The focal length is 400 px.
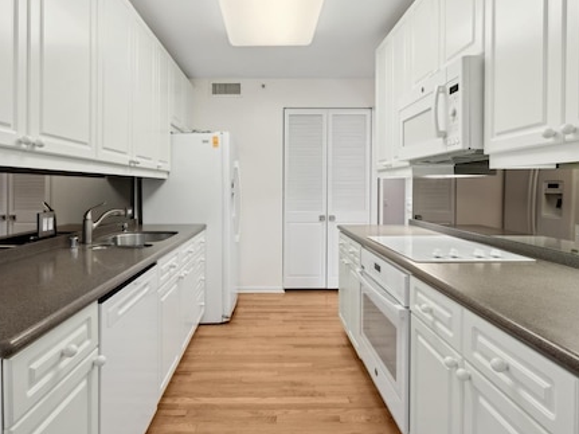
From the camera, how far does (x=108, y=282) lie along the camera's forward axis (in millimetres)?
1439

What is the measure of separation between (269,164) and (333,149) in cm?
78

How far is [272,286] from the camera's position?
471cm

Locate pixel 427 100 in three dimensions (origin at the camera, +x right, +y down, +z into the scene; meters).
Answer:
(0.76, -0.65, 2.19)

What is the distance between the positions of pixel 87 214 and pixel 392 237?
193cm

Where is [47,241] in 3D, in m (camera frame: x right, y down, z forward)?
(-1.31, 0.13, 2.12)

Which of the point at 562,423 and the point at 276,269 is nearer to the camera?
the point at 562,423

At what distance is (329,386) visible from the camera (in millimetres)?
2566

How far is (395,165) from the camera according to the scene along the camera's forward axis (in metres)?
2.96

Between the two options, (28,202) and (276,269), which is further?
(276,269)

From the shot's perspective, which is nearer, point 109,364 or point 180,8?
point 109,364

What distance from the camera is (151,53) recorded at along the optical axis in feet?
9.30

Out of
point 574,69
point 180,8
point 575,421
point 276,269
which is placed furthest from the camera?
point 276,269

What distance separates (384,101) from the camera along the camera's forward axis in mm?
3159

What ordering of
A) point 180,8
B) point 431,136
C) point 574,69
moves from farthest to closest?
point 180,8 → point 431,136 → point 574,69

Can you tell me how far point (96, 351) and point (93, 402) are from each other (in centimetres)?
16

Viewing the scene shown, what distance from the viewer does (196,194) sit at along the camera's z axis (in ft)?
11.9

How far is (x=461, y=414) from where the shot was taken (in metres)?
1.33

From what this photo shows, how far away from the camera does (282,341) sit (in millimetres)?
3264

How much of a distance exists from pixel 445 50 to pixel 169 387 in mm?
2538

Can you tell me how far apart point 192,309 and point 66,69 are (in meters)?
2.00

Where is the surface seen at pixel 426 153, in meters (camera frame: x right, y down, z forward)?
(0.78, -0.36, 2.27)

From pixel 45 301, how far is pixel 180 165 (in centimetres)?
254
